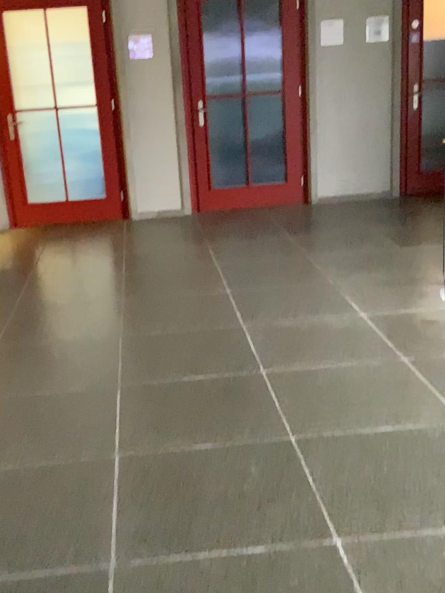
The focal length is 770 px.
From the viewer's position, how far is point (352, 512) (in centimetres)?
252

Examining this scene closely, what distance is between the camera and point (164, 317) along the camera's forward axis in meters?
4.49

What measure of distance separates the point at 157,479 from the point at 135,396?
736 millimetres

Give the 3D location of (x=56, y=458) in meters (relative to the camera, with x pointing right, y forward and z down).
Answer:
(-0.64, 2.96, 0.62)

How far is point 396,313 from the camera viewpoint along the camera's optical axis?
173 inches

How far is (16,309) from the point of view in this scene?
4.78 meters

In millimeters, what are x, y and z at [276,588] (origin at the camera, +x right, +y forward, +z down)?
(151, 2176, 818)

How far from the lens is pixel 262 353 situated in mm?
3892

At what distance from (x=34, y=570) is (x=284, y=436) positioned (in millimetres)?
1129

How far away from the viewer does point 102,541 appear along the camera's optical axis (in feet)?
7.97

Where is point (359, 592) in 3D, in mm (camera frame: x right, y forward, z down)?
(378, 2145, 814)

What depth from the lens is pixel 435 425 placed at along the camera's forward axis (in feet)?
10.1

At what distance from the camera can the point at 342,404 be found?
10.8 feet

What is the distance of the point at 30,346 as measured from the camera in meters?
4.16
